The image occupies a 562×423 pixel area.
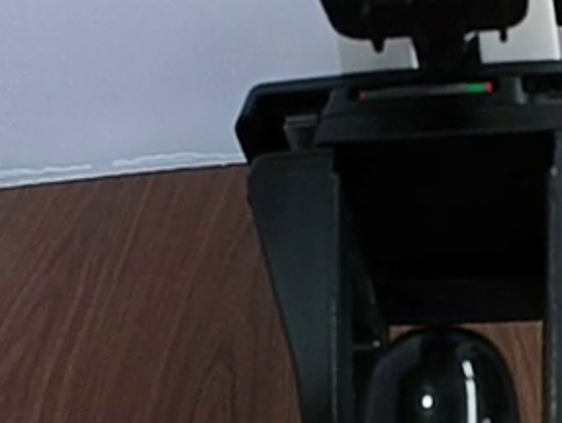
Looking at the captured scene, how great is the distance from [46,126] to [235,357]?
427mm

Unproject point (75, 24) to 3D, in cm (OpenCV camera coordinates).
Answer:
(-22.6, -19.7, 67.2)

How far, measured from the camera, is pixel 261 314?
506 mm

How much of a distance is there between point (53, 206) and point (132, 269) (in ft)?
0.549

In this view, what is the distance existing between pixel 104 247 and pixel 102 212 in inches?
2.23

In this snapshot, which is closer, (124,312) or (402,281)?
(402,281)

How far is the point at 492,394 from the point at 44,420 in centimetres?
45.8

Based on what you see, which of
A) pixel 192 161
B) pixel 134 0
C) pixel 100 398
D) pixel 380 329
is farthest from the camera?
pixel 192 161

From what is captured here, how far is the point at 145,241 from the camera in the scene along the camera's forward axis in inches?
23.94

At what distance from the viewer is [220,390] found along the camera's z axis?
45.7 centimetres

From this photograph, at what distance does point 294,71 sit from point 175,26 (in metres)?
0.133

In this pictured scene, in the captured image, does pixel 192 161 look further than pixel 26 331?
Yes

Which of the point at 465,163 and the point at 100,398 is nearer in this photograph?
the point at 465,163

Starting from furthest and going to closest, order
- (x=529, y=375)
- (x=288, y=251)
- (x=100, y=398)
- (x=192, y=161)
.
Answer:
1. (x=192, y=161)
2. (x=100, y=398)
3. (x=529, y=375)
4. (x=288, y=251)

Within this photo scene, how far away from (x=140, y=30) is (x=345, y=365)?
611mm

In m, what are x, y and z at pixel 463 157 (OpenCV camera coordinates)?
(0.038, -0.011, 0.133)

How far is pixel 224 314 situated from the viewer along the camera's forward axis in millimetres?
515

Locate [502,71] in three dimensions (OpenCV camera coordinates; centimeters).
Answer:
(5.1, -3.3, 14.5)

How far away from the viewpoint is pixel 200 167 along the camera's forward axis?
691 mm

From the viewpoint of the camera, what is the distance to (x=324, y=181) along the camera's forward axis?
0.133 metres

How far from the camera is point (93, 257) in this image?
60.7cm

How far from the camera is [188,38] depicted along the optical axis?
0.664 meters

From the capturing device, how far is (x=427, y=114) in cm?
13.7
